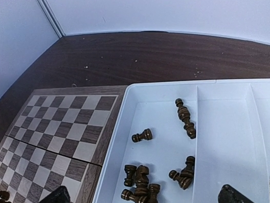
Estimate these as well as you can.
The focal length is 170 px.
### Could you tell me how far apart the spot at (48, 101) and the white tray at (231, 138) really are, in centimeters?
That's roughly 35.0 centimeters.

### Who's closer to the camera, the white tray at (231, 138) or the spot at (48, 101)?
the white tray at (231, 138)

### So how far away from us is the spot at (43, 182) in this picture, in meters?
0.215 meters from the camera.

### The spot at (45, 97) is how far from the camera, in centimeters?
36.2 centimeters, roughly.

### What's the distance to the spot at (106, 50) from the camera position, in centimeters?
Maybe 46.7 centimeters.

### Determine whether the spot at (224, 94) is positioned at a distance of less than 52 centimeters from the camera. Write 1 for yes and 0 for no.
1

